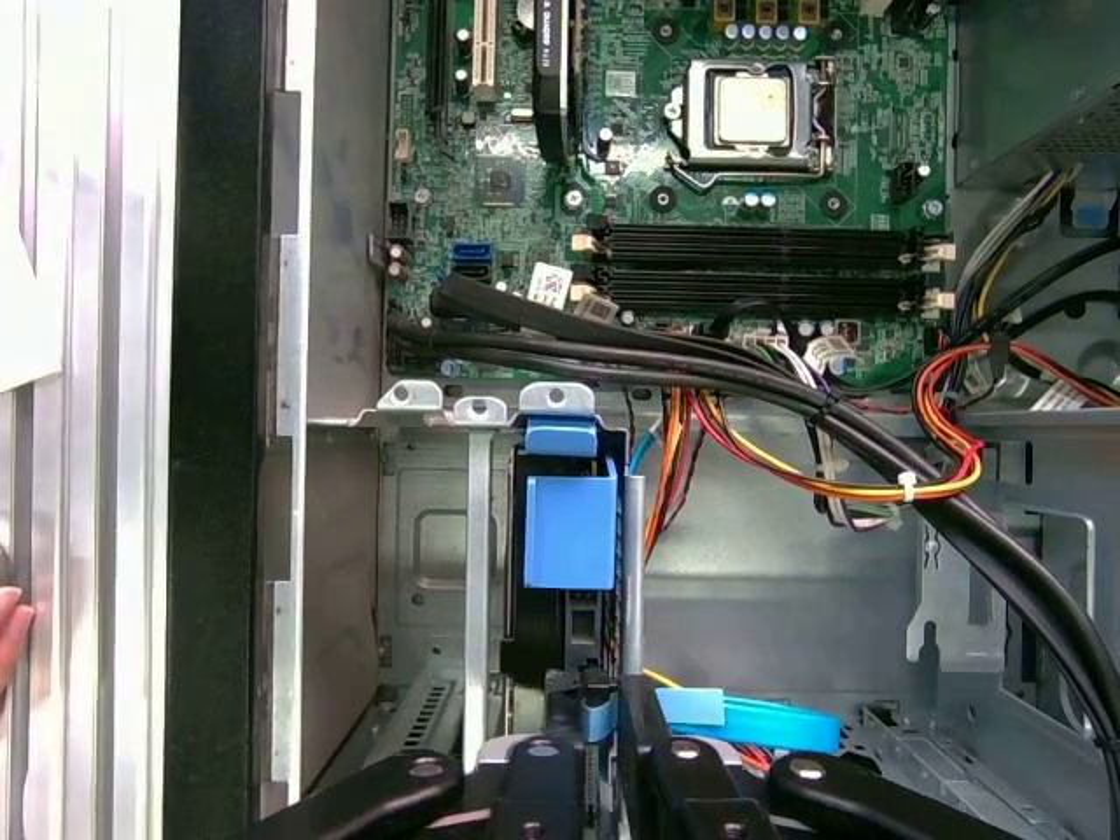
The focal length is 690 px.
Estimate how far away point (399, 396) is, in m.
0.16
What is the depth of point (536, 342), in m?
0.23
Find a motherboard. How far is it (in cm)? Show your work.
Location: (658, 165)
Endpoints: (391, 191), (945, 191)
Span in pixels = 945 - 391 = 554 px
True span ~ 24.5 cm
Distance = focal length * true span / span in pixels = 690 * 24.5 / 554 = 30.5 cm
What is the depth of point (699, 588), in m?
0.32
